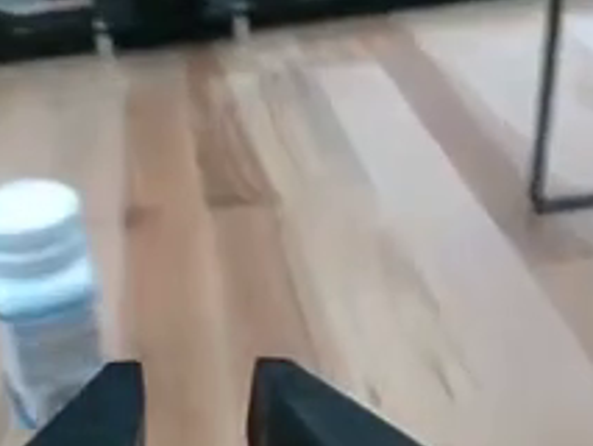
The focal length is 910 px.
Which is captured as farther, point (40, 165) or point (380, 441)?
point (40, 165)

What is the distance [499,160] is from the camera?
19.67 inches

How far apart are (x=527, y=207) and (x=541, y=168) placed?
0.76 inches

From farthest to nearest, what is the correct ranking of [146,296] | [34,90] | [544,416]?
[34,90]
[146,296]
[544,416]

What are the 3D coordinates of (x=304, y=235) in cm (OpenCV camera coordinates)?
(0.2, 0.6, 44.1)

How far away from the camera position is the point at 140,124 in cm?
57.3

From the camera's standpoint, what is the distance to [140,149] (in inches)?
21.18

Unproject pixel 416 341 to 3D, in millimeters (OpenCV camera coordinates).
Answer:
(44, 46, 366)

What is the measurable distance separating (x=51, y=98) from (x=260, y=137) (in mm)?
176

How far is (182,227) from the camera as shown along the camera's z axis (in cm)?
45.2

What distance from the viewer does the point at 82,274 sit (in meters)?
0.300

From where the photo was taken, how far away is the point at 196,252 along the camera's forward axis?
0.432m

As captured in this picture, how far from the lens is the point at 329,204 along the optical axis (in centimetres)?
46.6

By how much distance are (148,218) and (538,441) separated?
8.85 inches

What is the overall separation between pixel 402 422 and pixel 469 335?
0.058m

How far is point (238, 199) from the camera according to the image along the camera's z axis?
47.6cm

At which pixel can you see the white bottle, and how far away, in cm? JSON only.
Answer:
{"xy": [34, 296], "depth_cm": 29.1}

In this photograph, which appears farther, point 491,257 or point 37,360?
point 491,257
